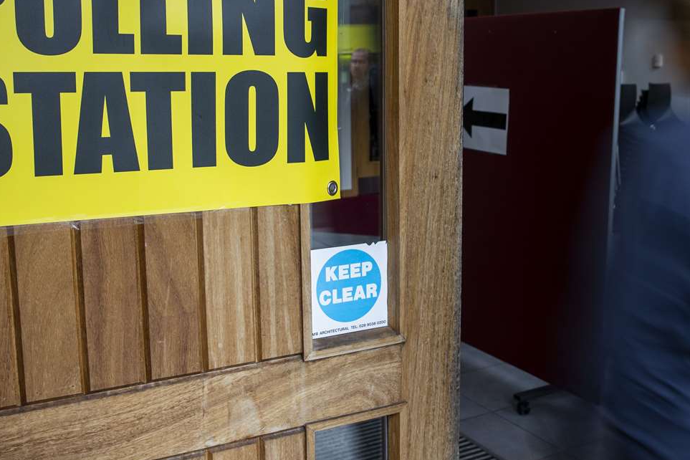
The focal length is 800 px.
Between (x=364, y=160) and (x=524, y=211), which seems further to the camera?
(x=524, y=211)

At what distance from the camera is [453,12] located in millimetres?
1362

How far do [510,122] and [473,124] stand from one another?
12.9 inches

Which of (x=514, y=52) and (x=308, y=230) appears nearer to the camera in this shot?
(x=308, y=230)

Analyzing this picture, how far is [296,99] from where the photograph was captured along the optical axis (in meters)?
1.28

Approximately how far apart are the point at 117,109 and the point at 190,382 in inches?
16.9

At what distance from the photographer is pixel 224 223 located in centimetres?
127

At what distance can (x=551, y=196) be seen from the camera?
145 inches

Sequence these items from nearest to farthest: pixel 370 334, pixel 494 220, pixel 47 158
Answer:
pixel 47 158, pixel 370 334, pixel 494 220

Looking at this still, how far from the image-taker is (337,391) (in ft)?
4.51

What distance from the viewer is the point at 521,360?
391 centimetres

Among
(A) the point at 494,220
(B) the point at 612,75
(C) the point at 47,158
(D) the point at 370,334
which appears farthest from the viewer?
(A) the point at 494,220

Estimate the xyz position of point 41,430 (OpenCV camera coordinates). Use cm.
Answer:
(-43, 28, 121)

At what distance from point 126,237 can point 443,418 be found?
2.14 ft

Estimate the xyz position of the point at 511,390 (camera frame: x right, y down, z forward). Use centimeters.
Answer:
(84, 81, 401)

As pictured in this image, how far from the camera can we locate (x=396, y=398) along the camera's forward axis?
142 cm

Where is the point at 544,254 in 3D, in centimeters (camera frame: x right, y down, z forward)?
(95, 12, 373)

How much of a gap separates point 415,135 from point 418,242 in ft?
0.62

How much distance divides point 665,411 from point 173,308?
0.76 m

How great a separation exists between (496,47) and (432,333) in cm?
276

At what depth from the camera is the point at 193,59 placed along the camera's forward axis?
3.95 ft

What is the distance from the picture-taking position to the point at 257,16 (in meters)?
1.23

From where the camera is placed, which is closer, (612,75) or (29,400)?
(29,400)
